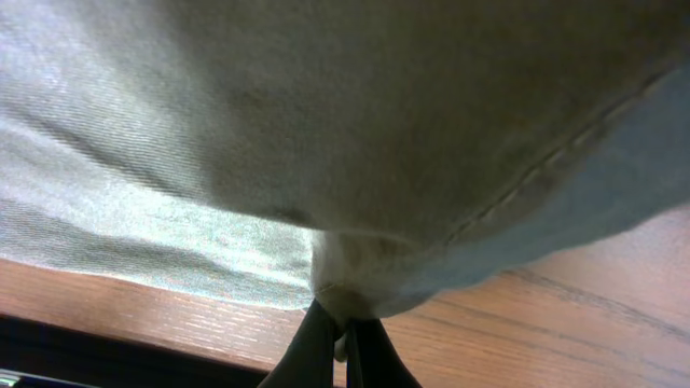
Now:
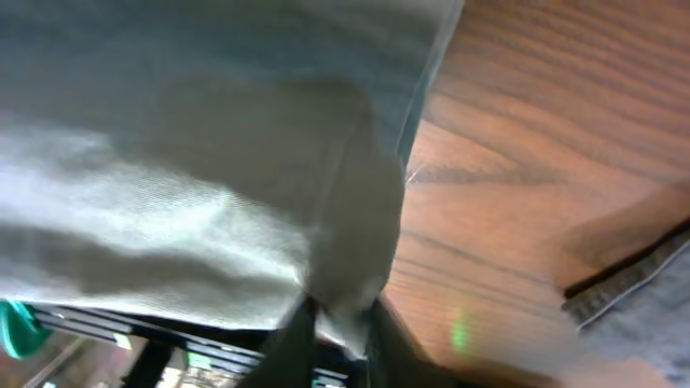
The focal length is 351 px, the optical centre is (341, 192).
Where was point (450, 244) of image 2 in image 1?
[664, 319]
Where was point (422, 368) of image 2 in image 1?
on the gripper
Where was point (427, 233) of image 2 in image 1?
[630, 301]
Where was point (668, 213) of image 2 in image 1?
out of view
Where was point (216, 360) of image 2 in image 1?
out of view
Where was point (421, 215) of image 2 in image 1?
[651, 272]
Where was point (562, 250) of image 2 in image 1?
out of view
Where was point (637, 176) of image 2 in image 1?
out of view
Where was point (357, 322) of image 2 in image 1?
moved
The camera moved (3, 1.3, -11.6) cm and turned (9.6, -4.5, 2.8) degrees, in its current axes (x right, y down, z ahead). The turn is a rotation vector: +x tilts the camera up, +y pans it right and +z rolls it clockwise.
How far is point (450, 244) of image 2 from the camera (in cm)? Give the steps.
In image 1: (664, 319)
Lens distortion: small
With the camera's turn undone = (664, 319) rotated by (-9.6, 4.5, -2.8) degrees = (758, 385)
Shift in x = 758 - 450 = 308 px
Pixels from centre = 758 - 341 = 417 px
Depth = (focal length * move right - pixels from centre * move ahead) / shift = (351 * 3 - 417 * (-11.6)) / 308 = (1053 - (-4837.2)) / 308 = 5890.2 / 308 = 19.1 cm
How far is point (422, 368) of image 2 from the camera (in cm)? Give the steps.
In image 1: it moves with the camera, so can't triangulate
Estimated depth ~ 5.8 cm
